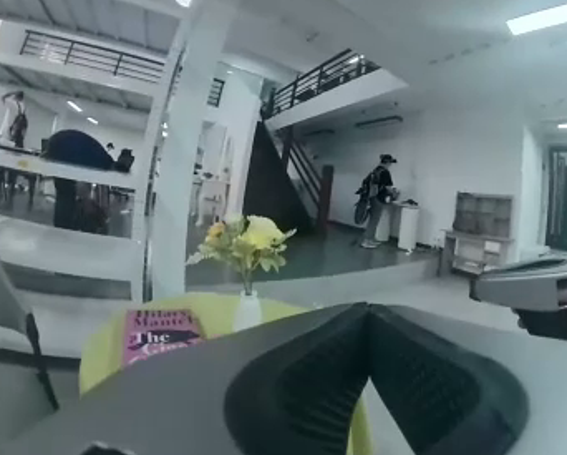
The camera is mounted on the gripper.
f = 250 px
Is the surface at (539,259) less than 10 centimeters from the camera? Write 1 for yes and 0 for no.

0

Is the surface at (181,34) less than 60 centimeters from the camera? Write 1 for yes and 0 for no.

0

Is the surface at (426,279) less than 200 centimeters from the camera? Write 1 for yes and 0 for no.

0

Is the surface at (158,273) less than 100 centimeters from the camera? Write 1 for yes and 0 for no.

0

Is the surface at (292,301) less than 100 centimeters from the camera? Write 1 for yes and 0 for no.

0

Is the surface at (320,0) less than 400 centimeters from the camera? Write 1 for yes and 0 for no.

1

